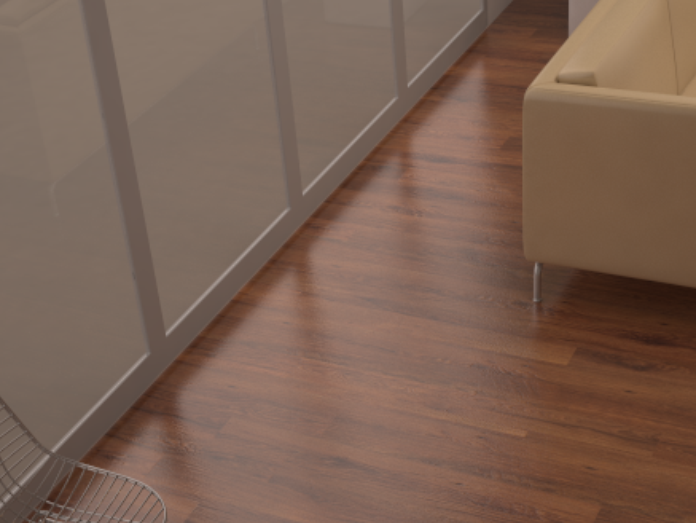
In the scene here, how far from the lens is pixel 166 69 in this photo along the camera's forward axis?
176 inches

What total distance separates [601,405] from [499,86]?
241 cm

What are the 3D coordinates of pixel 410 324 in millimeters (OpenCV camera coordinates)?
(212, 219, 4865)

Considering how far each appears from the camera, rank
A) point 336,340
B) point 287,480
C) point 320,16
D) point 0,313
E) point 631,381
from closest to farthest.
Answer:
point 0,313, point 287,480, point 631,381, point 336,340, point 320,16

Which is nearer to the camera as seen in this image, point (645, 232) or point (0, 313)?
point (0, 313)

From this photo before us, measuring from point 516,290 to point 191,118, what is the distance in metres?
1.30

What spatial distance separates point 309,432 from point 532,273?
3.79 feet

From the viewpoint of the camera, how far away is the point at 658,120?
4.38m

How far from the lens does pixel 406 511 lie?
404cm

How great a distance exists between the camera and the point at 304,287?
16.8 ft

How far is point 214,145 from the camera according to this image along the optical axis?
4.80 m

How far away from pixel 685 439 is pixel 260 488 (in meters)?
1.28

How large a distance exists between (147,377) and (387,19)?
6.85 ft

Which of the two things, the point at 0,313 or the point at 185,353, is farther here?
the point at 185,353

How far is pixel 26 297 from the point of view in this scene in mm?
3968

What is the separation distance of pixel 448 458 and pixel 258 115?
152 cm

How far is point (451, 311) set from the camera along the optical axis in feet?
16.1

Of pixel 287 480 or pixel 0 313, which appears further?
pixel 287 480

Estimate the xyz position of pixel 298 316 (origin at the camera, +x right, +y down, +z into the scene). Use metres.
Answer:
(-0.18, 0.20, 4.97)

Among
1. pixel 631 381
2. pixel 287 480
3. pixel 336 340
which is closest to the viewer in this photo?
pixel 287 480

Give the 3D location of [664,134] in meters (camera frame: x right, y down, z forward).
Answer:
(0.97, -0.38, 4.39)

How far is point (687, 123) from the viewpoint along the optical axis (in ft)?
14.3

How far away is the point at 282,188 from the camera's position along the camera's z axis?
5315 millimetres
